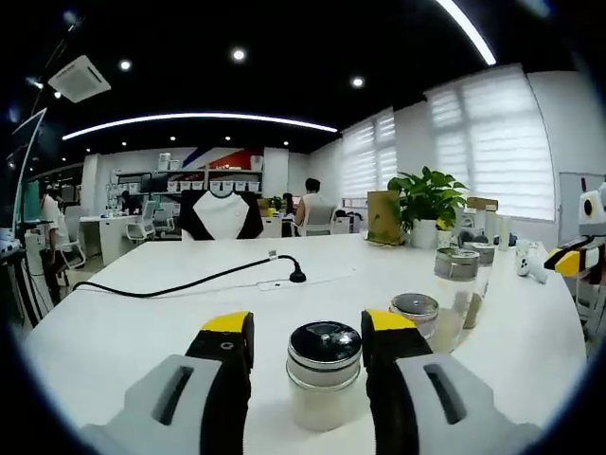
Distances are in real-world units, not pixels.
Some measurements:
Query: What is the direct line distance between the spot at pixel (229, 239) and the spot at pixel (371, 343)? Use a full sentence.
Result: The distance separating the spot at pixel (229, 239) and the spot at pixel (371, 343) is roughly 99.3 centimetres.
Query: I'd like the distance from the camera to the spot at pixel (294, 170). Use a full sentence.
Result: The distance from the camera to the spot at pixel (294, 170) is 542.6 centimetres.
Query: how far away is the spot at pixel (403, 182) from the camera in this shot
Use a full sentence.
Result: From the lens, the spot at pixel (403, 182) is about 79.6 centimetres away.
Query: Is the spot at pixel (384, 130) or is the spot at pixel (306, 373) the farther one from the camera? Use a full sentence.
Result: Of the spot at pixel (384, 130) and the spot at pixel (306, 373), the one farther from the camera is the spot at pixel (384, 130).
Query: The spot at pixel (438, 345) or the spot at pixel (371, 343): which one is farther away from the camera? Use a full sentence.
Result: Of the spot at pixel (438, 345) and the spot at pixel (371, 343), the more remote from the camera is the spot at pixel (438, 345).
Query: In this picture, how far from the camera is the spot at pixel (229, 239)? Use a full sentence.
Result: Along the camera's viewing axis, the spot at pixel (229, 239) is 96.4 centimetres out.
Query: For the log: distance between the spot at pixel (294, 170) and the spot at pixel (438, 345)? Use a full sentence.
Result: The actual distance between the spot at pixel (294, 170) and the spot at pixel (438, 345) is close to 555.5 centimetres.
